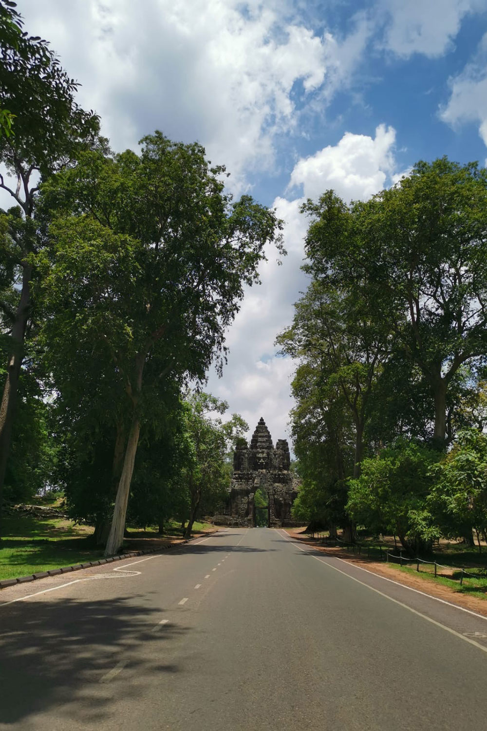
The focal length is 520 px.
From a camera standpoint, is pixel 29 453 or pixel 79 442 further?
pixel 29 453

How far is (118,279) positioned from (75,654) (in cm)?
1860

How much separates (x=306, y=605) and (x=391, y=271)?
22.7m

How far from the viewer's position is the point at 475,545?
4191 centimetres

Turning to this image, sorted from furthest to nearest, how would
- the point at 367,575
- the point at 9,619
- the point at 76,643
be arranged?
1. the point at 367,575
2. the point at 9,619
3. the point at 76,643

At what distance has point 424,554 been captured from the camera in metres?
29.7

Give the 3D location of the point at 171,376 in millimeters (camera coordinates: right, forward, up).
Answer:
(-3820, 27625, -596)

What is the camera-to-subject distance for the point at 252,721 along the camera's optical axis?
14.7 feet

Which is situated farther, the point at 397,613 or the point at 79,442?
the point at 79,442

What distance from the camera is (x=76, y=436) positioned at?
83.4 ft

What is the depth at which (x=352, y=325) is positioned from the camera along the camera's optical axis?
35.2 meters

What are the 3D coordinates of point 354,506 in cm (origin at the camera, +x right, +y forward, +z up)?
(627, 2927, -793)

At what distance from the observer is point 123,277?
23.0 m

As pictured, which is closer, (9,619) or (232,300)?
(9,619)

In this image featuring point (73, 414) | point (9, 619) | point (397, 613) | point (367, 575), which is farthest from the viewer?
point (73, 414)

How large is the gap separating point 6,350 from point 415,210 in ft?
73.2

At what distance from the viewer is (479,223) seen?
26.5 meters

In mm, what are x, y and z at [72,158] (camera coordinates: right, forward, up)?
(-3368, 10250, 4093)

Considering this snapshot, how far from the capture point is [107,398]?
77.5ft

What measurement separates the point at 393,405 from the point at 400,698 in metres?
26.1

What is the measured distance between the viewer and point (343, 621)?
9344 mm

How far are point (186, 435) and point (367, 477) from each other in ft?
38.2

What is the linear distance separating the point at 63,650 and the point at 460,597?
11.7 m
